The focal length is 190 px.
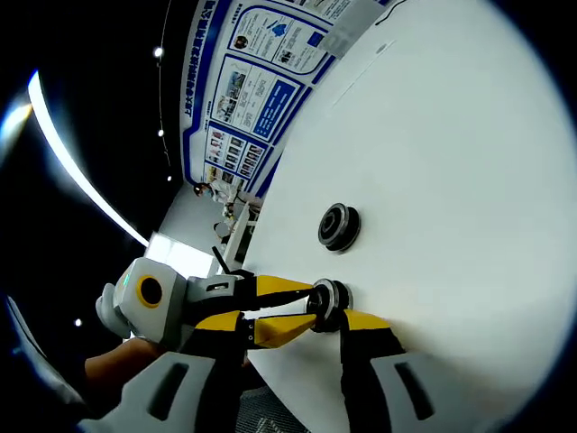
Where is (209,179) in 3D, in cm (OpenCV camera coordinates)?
(-185.3, -99.3, 392.1)

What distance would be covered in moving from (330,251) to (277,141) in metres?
2.854

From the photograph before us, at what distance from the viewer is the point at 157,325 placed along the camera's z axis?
0.110 m

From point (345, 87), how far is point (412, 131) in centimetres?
36.2

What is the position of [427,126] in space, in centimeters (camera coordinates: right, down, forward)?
(11.2, -8.0, 11.3)

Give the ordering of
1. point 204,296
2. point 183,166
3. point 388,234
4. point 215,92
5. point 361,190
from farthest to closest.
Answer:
point 183,166 → point 215,92 → point 361,190 → point 204,296 → point 388,234

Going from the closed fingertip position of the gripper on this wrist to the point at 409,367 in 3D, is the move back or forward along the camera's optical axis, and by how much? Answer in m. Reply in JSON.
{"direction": "back", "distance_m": 0.079}

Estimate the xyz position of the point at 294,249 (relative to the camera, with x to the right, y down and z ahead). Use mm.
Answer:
(3, 39, 281)

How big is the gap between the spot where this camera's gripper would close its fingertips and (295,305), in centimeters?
9.0

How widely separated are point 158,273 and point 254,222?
2026 millimetres

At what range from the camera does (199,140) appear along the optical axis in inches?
113.80

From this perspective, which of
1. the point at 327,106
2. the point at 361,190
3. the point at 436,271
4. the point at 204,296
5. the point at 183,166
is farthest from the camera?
the point at 183,166

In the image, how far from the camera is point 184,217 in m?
3.975

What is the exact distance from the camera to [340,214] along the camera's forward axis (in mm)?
163

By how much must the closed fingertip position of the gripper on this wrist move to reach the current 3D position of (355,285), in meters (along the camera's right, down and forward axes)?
(0.045, -0.014, 0.010)

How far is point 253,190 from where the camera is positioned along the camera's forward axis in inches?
157.87

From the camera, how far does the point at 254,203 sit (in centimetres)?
234.1

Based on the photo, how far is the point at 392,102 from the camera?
0.172m

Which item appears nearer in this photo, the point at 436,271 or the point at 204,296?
the point at 436,271

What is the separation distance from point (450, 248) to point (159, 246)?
4.676 m

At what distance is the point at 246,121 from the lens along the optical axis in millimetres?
2454

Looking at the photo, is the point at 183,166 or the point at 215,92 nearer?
the point at 215,92

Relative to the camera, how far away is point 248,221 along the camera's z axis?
213.0cm

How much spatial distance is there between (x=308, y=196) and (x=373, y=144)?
15.1cm

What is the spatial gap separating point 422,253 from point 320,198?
0.607 ft

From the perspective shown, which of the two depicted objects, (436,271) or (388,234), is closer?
(436,271)

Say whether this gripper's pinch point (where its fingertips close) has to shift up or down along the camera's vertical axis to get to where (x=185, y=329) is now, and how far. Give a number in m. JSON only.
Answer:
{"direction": "down", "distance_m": 0.038}
